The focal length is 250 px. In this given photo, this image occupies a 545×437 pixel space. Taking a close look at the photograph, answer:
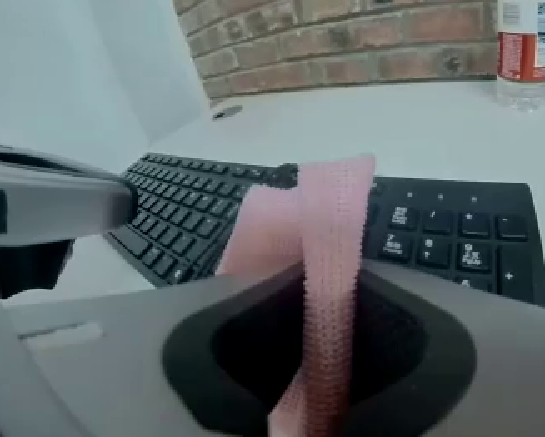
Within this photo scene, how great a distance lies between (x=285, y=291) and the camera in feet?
0.279

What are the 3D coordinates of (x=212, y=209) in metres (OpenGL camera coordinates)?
(-0.047, 0.006, -0.205)

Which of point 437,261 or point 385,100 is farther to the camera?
point 385,100

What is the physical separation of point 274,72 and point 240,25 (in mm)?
124

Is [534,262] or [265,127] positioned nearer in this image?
[534,262]

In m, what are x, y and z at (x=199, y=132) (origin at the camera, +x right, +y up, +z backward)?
(-0.143, 0.154, -0.458)

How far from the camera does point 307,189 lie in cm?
9.5

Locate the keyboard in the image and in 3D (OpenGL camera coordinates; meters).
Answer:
(464,227), at (0.095, -0.011, -0.108)

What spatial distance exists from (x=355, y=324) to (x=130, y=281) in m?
0.197

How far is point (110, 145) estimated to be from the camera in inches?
21.47

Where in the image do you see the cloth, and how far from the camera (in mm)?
(320, 284), 88 mm

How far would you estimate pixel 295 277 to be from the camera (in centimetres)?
8.9

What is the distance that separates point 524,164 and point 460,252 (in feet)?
0.418

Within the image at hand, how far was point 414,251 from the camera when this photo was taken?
0.377 ft

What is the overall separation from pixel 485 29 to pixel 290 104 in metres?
0.342

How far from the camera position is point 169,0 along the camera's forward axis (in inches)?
18.70

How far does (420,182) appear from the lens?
0.458 ft

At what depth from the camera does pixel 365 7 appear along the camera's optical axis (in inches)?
10.66

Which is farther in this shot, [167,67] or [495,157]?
[167,67]
